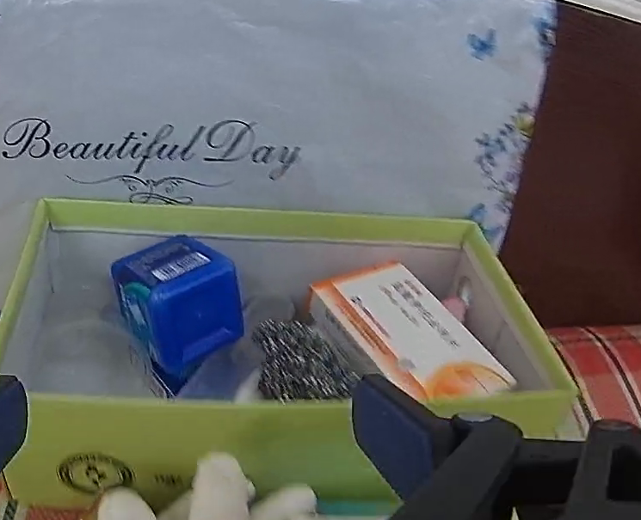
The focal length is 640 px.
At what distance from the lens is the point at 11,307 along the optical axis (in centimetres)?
27.1

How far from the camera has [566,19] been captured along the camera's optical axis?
0.361 m

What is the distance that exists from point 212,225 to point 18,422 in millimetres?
263

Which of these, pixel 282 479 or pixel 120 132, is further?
pixel 120 132

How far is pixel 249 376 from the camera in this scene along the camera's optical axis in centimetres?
32.5

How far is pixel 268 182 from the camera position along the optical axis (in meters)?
0.375

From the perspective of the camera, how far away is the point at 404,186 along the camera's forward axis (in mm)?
397

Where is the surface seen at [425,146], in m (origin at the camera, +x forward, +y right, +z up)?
(0.384, 0.065, 0.068)

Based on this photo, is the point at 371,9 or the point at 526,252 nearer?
the point at 371,9

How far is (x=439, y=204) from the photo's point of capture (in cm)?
40.8

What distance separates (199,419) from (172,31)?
0.198 meters

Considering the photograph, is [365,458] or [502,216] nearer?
[365,458]

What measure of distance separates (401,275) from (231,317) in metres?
0.106

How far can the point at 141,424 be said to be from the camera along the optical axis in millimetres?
248

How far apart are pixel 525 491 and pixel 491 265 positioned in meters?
0.299

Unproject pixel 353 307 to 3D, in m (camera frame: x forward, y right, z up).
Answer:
(0.355, 0.018, -0.026)

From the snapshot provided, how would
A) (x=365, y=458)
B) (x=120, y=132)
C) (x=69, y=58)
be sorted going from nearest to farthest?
(x=365, y=458), (x=69, y=58), (x=120, y=132)

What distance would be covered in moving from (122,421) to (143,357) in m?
0.115

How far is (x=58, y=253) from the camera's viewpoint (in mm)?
365

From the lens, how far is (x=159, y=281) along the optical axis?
325mm

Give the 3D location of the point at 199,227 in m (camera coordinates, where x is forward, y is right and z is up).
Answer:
(0.377, -0.072, 0.019)

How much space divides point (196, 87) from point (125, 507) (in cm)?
21.9

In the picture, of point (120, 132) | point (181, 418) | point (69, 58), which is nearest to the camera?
point (181, 418)
